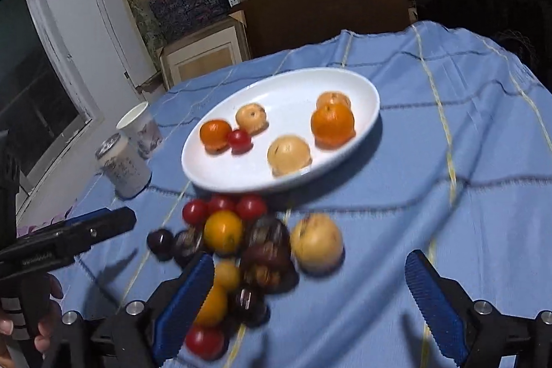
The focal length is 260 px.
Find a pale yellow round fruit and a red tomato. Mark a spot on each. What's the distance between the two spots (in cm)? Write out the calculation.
Pale yellow round fruit: at (317, 244), depth ≈ 17.5 cm
Red tomato: at (206, 343), depth ≈ 14.8 cm
Difference in the image plane ≈ 10.5 cm
Depth difference = 17.5 - 14.8 = 2.7 cm
Total distance = sqrt(difference in the image plane^2 + depth difference^2) = sqrt(10.5^2 + 2.7^2) = 10.8 cm
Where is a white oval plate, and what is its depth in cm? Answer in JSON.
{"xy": [288, 96], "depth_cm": 38.9}
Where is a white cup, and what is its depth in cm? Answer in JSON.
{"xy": [139, 127], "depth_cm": 37.0}
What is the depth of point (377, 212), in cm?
21.8
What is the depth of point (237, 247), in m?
0.21
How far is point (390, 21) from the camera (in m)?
1.04
